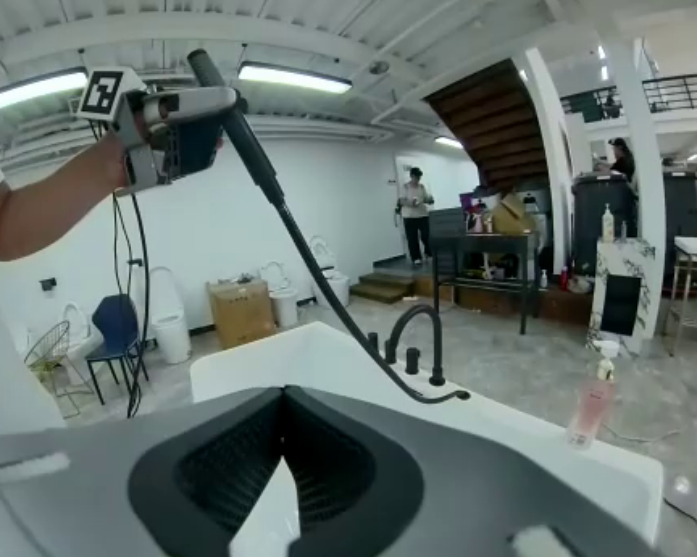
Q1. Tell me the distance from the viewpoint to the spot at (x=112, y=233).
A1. approximately 1944 millimetres

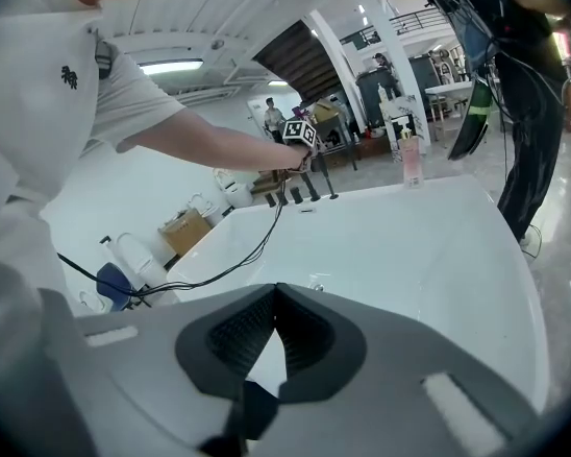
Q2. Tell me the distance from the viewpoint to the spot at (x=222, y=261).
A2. approximately 1120 millimetres

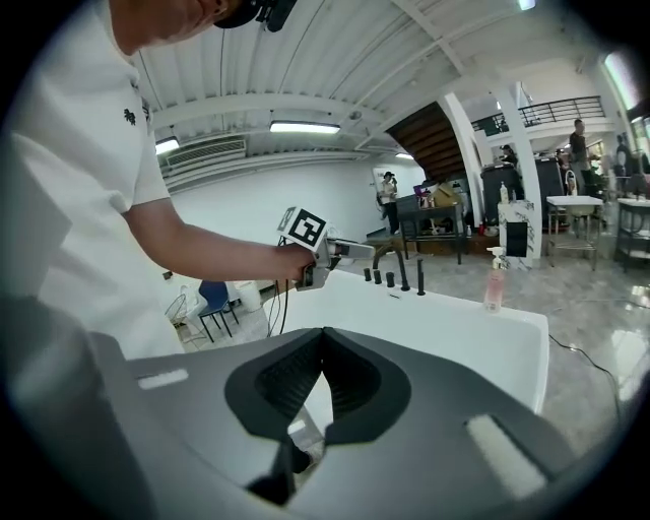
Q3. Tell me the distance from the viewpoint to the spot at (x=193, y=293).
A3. approximately 2198 millimetres

